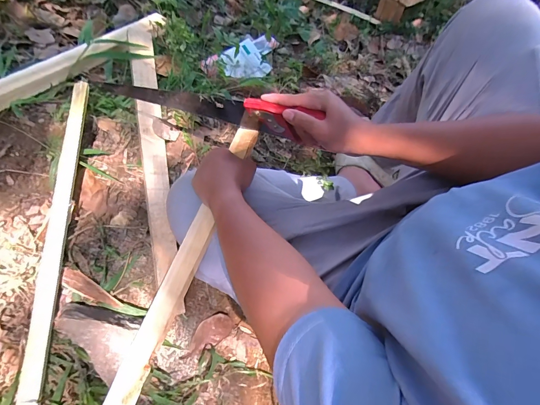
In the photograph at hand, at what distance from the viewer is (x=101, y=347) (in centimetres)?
54.0

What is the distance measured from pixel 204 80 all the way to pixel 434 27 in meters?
1.219

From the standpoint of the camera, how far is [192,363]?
2.154 ft

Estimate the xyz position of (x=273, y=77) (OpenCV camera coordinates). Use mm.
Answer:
(13, -423, 1066)

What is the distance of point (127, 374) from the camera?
46.0cm

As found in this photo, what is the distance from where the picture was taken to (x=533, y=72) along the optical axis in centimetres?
44.0

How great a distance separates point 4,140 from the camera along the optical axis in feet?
1.987

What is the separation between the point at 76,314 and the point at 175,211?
24.0 cm

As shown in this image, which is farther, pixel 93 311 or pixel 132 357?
pixel 93 311

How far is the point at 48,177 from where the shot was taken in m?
0.623

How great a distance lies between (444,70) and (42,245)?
0.772 m

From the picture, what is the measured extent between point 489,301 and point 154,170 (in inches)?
25.23

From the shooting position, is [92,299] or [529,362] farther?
[92,299]

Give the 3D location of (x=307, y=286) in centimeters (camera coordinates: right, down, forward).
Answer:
(3.9, 8.9, 33.2)

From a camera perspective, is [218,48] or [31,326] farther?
[218,48]

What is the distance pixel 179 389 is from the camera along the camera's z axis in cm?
64.0

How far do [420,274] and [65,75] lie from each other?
2.758 ft

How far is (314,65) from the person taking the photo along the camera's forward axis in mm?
1180

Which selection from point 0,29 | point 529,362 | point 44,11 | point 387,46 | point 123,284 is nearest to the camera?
point 529,362

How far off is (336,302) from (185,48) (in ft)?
2.597

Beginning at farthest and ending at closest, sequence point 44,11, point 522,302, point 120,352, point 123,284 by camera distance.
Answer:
point 44,11, point 123,284, point 120,352, point 522,302

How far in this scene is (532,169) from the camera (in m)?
0.311

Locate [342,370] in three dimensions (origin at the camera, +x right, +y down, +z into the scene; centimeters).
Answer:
(5.0, 11.7, 21.8)
